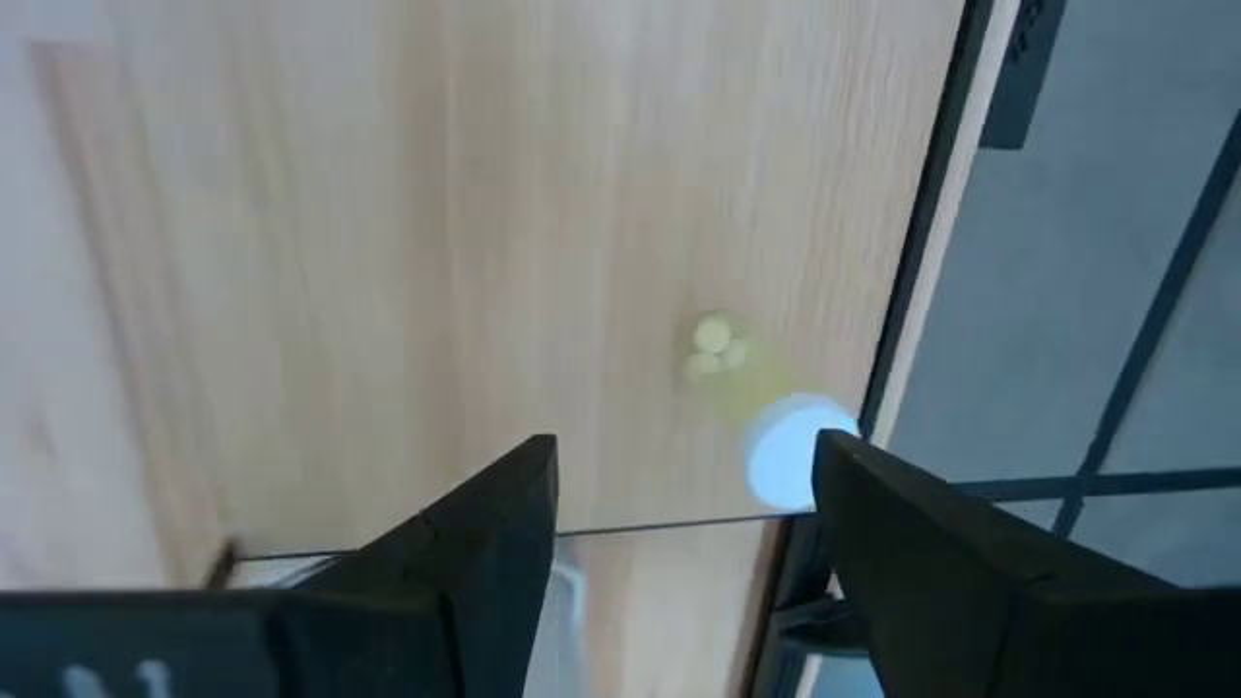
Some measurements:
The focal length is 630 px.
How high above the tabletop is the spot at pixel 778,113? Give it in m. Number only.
0.000
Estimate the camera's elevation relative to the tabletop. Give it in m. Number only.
0.165
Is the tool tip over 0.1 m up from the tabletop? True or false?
False.
